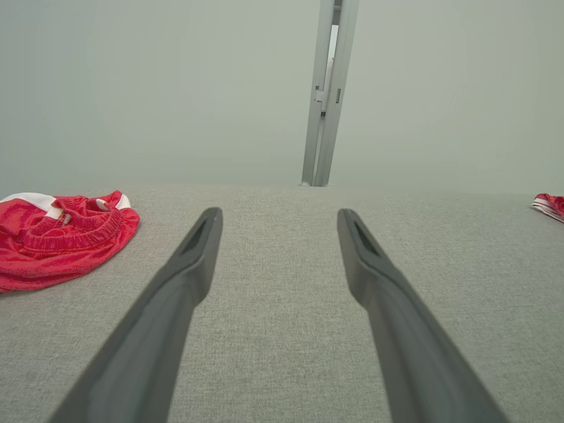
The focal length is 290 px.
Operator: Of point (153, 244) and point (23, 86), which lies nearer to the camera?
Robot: point (153, 244)
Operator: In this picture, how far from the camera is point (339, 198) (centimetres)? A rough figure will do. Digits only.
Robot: 46
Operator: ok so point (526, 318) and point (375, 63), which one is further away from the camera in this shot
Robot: point (375, 63)
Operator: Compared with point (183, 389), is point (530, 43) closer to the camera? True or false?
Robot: False
